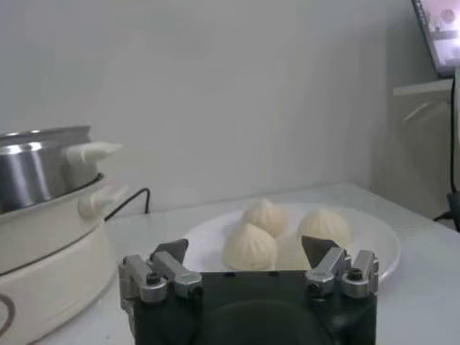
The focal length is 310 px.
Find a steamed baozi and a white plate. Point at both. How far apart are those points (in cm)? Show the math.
Steamed baozi: pixel (266, 215), depth: about 50.2 cm
White plate: pixel (376, 238), depth: about 43.1 cm
Difference in the image plane: about 15.0 cm
Depth difference = 50.2 - 43.1 = 7.1 cm
Total distance = sqrt(difference in the image plane^2 + depth difference^2) = sqrt(15.0^2 + 7.1^2) = 16.6 cm
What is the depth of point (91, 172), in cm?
39.2
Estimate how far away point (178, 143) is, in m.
0.73
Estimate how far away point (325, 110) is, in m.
0.76
